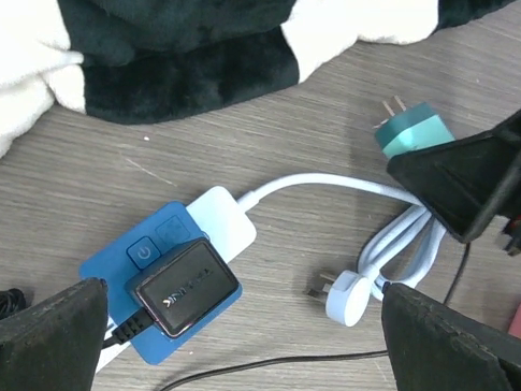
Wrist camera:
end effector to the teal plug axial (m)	0.168
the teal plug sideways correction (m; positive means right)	+0.111
